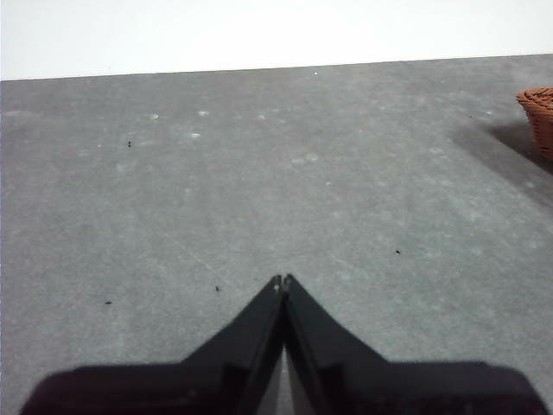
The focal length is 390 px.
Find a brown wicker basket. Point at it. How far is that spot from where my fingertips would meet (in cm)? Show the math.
Where the fingertips would meet: pixel (282, 287), depth ≈ 13.3 cm
Brown wicker basket: pixel (537, 101), depth ≈ 44.9 cm
Ahead = object depth − fingertip depth = 44.9 − 13.3 = 31.6 cm
Right of the fingertips ≈ 29.0 cm
Down from the fingertips ≈ -14.9 cm
Total distance = √(ahead² + right² + down²) = √(31.6² + 29.0² + (-14.9)²) = 45.4 cm
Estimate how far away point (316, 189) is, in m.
0.39
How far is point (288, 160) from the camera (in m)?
0.44
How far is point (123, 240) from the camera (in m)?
0.32
